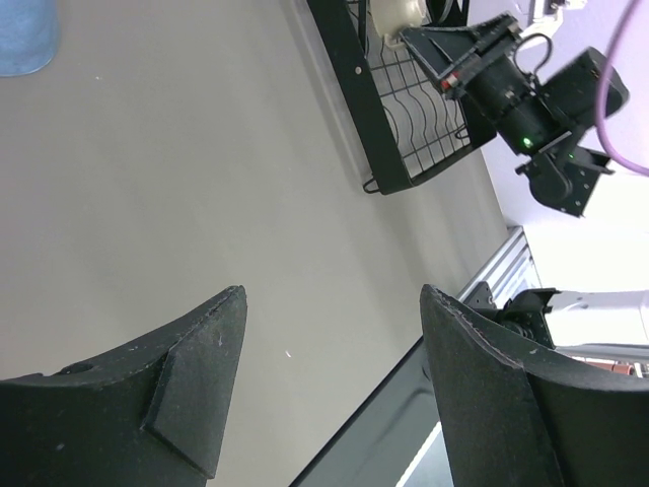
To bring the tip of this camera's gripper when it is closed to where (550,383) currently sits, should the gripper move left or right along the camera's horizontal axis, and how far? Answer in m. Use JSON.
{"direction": "right", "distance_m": 0.033}

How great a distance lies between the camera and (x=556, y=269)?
84.3cm

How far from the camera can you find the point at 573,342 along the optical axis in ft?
1.677

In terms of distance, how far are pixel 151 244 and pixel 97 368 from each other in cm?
29.3

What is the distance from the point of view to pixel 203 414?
102mm

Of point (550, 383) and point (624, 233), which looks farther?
point (624, 233)

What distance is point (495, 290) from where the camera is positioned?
0.731 metres

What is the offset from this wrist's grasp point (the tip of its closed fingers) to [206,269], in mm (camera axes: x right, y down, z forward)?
(-118, 4, 225)

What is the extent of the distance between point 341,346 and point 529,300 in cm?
28.4

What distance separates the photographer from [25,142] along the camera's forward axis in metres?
0.291

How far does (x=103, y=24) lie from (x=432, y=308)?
0.369 meters

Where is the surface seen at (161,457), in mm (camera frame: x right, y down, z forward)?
(-34, 43, 79)

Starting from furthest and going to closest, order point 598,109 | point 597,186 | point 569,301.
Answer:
1. point 569,301
2. point 597,186
3. point 598,109

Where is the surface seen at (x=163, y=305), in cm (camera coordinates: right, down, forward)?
(-14.5, 5.4, 34.5)

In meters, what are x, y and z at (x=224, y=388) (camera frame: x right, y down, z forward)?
(-0.033, 0.044, 0.122)

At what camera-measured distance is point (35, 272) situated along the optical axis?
28.8 centimetres

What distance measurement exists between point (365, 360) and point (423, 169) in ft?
0.977

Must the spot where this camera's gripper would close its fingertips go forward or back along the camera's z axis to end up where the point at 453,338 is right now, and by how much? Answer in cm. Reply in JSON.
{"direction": "back", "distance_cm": 4.2}

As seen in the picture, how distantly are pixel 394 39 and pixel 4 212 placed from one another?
17.47 inches

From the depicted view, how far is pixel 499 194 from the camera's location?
83.6 cm

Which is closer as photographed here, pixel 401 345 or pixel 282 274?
pixel 282 274

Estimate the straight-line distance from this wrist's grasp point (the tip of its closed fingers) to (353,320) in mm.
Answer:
353

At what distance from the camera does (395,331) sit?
0.544 meters

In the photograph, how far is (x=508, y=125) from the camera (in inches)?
17.72

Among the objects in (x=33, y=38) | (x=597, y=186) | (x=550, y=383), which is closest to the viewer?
(x=550, y=383)

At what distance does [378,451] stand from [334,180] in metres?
0.346

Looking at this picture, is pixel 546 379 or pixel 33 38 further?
pixel 33 38
